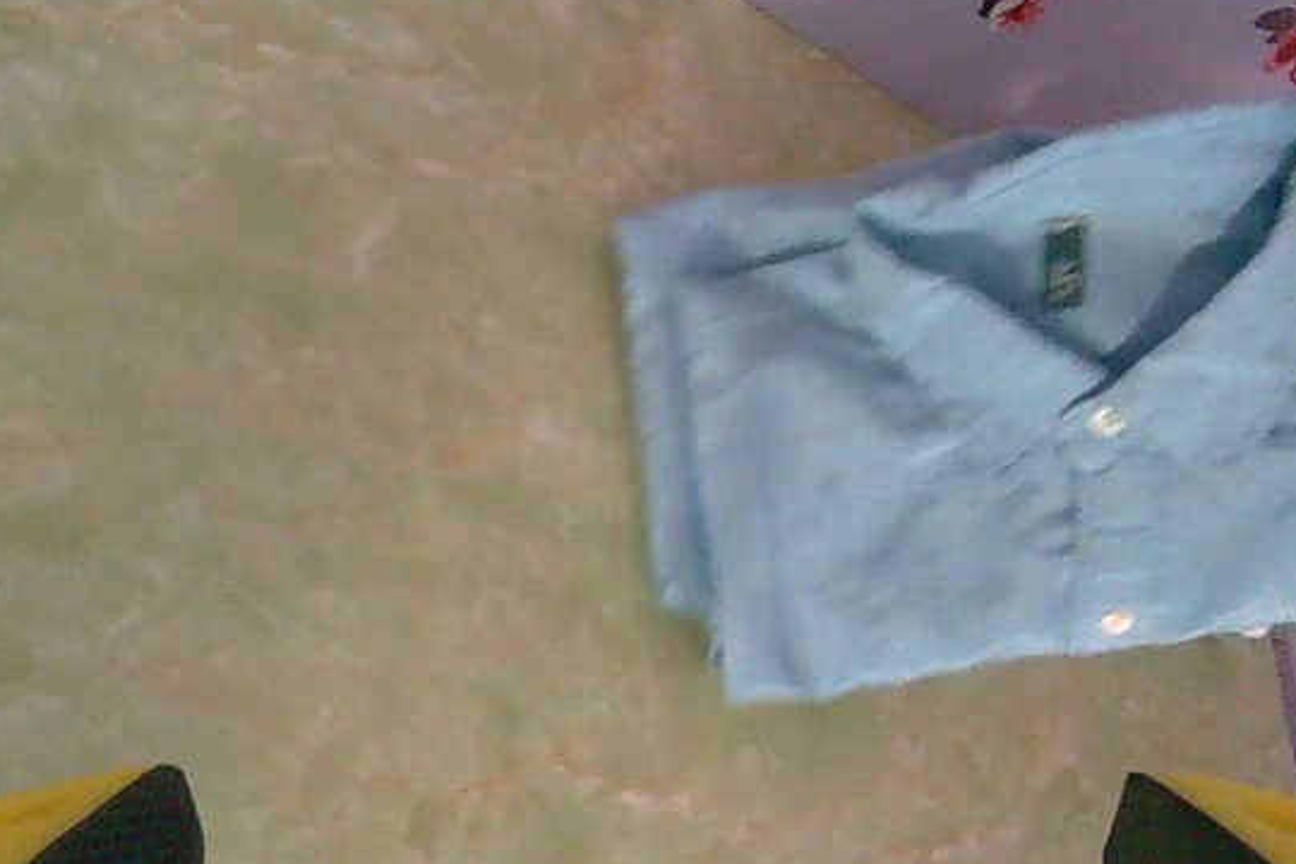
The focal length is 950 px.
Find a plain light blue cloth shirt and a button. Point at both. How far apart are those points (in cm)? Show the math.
Plain light blue cloth shirt: pixel (920, 471), depth ≈ 37.9 cm
Button: pixel (1107, 423), depth ≈ 34.3 cm
Gap in the image plane ≈ 6.1 cm
Depth gap = 37.9 - 34.3 = 3.6 cm
Total distance = √(gap in the image plane² + depth gap²) = √(6.1² + 3.6²) = 7.1 cm
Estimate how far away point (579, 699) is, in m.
0.357
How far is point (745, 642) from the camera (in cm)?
37.5
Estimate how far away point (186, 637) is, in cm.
28.6
